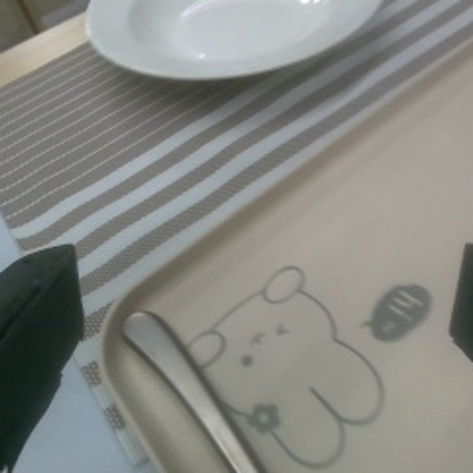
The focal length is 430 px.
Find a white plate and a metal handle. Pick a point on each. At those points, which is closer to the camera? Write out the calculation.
White plate: at (168, 38), depth ~ 31.7 cm
Metal handle: at (148, 334), depth ~ 19.2 cm
Comparison: 19.2 < 31.7
Closer: metal handle
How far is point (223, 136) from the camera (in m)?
0.26
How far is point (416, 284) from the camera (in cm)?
18.9
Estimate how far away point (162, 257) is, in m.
0.22
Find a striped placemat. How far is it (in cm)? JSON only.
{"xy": [123, 156], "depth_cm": 26.5}
